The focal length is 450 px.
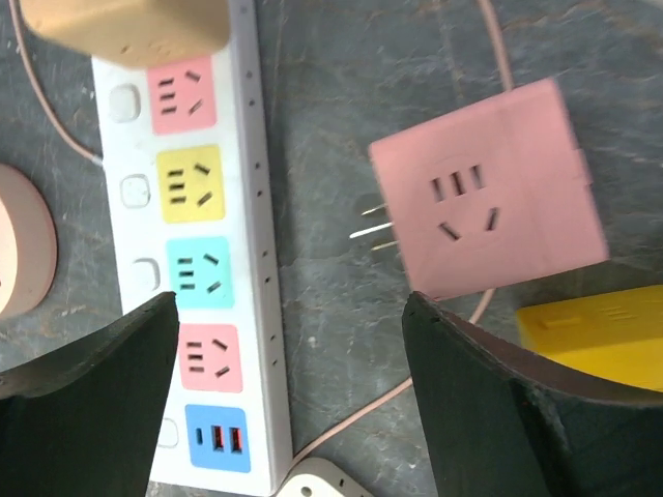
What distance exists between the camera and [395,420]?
228mm

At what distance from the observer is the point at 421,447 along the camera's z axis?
0.23 meters

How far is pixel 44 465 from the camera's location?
0.07 metres

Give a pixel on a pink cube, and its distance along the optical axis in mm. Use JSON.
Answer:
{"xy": [490, 186], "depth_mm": 145}

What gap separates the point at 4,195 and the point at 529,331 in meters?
0.27

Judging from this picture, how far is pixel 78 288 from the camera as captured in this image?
265mm

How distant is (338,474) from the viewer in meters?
0.23

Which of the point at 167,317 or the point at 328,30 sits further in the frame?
the point at 328,30

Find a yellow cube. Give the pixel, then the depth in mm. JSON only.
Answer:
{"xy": [630, 337], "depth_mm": 148}

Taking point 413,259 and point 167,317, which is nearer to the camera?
point 167,317

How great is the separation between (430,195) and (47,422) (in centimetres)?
12.2

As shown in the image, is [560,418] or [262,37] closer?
[560,418]

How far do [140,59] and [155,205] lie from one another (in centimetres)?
6.5

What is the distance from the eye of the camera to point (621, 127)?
0.19 meters

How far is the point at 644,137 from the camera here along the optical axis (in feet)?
0.61

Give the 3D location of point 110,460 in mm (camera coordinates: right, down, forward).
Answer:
(-46, 45, 90)

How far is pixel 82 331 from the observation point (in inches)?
10.56

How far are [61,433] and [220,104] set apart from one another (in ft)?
0.51

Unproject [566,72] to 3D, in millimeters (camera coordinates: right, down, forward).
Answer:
(95, -72, 190)
